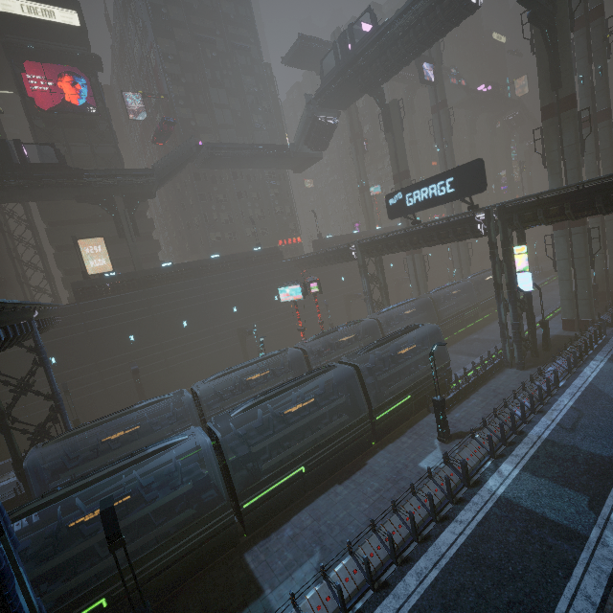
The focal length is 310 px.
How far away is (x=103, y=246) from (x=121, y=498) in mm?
37882

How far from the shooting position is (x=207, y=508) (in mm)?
13617

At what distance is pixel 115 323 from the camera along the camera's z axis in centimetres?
3131

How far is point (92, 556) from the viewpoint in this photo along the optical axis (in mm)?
12266

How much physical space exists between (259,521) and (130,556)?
498 cm

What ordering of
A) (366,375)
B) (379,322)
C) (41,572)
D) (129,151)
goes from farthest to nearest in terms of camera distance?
(129,151)
(379,322)
(366,375)
(41,572)

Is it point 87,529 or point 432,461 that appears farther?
point 432,461

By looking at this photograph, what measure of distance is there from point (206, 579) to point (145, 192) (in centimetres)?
3721

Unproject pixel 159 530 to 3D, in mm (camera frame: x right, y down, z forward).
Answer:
(-5501, 8369, 11469)

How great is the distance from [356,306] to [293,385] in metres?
35.4

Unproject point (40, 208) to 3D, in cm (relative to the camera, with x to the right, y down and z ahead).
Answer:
(-3141, -1160, 3622)

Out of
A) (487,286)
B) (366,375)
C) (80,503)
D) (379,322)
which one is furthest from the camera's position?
(487,286)

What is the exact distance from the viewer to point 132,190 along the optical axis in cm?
3478

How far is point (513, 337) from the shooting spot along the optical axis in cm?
2236

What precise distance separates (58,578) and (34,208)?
84487 mm

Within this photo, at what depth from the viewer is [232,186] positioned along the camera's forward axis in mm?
48344

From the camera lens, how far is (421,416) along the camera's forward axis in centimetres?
1958

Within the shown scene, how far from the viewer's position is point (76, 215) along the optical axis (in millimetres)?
38094

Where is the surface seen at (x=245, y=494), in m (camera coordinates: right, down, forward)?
(-2.61, 8.08, 13.16)

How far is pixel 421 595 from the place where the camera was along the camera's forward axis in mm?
9805

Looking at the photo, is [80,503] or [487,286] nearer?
[80,503]

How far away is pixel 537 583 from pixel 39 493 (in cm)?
2100
